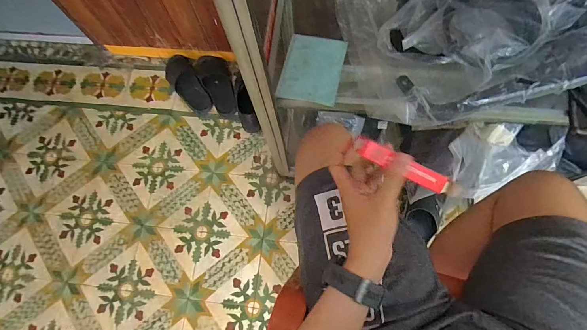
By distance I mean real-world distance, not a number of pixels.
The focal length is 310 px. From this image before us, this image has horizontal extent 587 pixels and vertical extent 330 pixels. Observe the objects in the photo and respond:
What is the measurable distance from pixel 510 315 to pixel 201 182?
87.1cm

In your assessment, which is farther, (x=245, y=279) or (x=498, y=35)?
(x=245, y=279)

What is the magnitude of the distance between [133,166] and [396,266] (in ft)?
3.016

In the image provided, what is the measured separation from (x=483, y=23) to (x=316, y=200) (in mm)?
451

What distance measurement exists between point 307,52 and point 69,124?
0.931 m

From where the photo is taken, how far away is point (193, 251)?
96.6 cm

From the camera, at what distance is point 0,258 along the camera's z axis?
37.29 inches

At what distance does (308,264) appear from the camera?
0.439 metres

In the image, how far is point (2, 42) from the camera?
1173mm

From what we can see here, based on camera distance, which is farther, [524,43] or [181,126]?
[181,126]

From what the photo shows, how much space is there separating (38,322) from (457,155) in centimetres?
127.3

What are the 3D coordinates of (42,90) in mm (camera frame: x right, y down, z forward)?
(-885, -264, 1085)

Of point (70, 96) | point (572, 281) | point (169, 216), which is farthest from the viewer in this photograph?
point (70, 96)

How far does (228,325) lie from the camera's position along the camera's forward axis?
35.60 inches

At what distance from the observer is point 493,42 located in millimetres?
535

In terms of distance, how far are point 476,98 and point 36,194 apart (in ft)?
4.103

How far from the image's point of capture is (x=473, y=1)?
554 millimetres

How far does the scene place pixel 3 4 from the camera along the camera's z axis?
1.197 meters

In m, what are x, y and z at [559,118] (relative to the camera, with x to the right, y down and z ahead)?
(0.491, -0.086, 0.567)

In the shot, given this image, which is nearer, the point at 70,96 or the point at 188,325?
the point at 188,325

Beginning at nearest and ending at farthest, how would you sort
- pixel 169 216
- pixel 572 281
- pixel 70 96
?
1. pixel 572 281
2. pixel 169 216
3. pixel 70 96

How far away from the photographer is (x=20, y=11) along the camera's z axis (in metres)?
1.200

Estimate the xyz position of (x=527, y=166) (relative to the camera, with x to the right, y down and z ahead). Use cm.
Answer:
(61.7, 0.4, 81.0)
